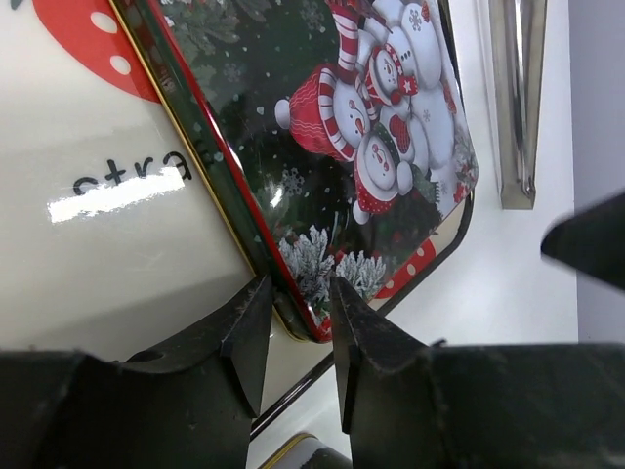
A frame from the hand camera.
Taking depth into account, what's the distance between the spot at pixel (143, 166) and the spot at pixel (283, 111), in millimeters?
about 51 mm
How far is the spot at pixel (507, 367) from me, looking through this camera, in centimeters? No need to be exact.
about 3 cm
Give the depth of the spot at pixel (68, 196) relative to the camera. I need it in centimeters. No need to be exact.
about 11 cm
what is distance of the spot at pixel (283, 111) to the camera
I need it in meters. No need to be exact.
about 0.14 m
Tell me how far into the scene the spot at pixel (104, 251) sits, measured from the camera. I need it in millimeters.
about 114 mm
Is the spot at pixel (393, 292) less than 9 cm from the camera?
no
